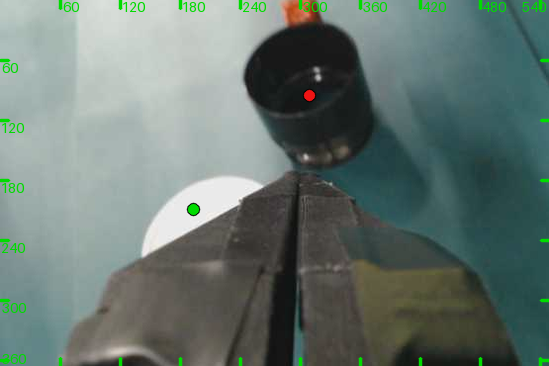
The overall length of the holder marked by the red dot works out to 93 millimeters.
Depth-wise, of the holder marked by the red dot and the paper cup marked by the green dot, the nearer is the paper cup.
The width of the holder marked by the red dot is 66 millimeters.
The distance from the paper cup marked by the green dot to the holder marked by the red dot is 129 millimeters.
